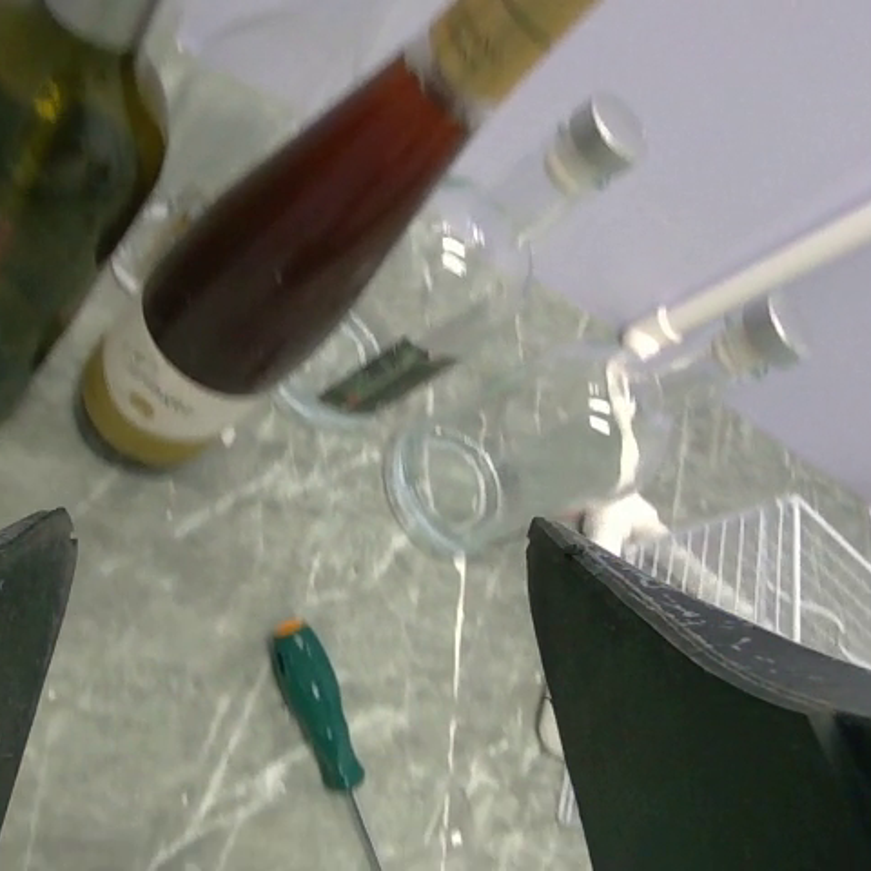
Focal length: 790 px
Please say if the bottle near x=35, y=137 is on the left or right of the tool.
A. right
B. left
B

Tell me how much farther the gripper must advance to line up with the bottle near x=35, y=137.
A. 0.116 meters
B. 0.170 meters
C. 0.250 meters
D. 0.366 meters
A

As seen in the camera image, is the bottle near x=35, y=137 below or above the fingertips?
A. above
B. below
A

